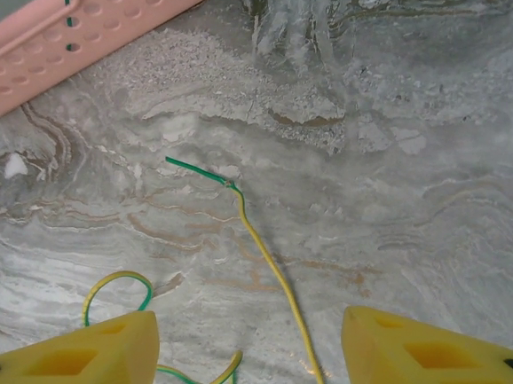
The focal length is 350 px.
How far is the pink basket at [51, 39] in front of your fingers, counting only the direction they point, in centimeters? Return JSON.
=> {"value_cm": 14.0}
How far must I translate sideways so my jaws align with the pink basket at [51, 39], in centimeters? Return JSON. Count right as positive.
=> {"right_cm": -10.9}
